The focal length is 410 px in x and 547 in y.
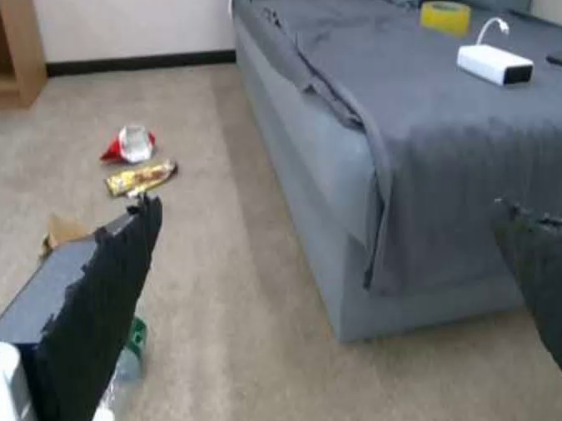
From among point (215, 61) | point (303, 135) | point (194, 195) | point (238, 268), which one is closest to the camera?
point (303, 135)

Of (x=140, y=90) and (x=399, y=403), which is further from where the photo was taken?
(x=140, y=90)

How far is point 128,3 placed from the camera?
1783mm

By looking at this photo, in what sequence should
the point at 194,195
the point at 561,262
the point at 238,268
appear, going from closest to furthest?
the point at 561,262 → the point at 238,268 → the point at 194,195

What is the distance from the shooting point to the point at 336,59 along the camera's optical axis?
77.5 centimetres

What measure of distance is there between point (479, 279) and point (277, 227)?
1.511 ft

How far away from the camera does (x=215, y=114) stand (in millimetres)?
1498

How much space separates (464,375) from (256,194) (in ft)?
2.014

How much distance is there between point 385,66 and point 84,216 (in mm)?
751

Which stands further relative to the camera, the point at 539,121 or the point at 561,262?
the point at 539,121

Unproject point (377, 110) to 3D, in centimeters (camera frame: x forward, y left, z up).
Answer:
(57.7, -13.9, 10.8)

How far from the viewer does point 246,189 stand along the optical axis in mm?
1113

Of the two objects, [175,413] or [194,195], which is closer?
[175,413]

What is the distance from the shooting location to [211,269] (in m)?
0.865

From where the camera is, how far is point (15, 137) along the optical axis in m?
1.339

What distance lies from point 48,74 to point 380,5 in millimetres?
1441

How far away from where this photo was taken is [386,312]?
27.82 inches

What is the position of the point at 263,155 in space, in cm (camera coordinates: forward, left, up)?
(126.4, 5.2, 12.9)

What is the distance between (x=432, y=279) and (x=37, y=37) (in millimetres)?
1750

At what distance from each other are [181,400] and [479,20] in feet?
3.326

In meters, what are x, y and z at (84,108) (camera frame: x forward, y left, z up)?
(1.526, 0.725, 0.284)

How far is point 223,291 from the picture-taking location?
0.819 m

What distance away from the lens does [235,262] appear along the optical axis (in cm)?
88.4
